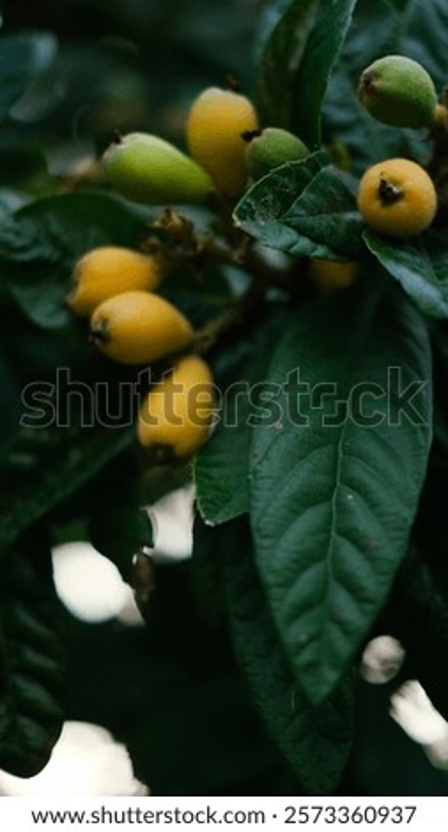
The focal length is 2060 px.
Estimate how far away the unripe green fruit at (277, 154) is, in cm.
86.0
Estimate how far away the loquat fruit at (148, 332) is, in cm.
89.2
